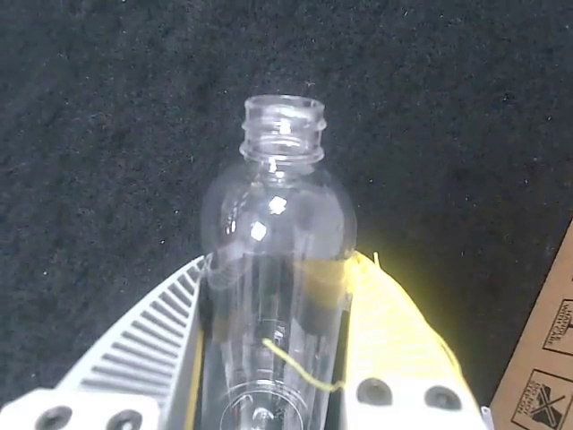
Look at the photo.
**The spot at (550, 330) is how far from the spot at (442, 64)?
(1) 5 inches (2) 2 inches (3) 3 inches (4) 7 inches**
1

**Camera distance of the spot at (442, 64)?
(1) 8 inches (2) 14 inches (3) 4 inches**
1

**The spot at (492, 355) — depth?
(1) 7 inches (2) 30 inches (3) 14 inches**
1

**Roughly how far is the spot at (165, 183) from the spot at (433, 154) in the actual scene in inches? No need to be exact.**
5 inches

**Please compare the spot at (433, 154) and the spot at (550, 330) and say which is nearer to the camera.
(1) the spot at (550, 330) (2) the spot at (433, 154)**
1

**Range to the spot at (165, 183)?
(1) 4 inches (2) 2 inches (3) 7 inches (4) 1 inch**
3

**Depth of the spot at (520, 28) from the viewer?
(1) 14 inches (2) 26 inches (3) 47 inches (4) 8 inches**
4

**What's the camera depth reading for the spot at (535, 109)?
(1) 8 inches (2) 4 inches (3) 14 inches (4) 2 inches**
1

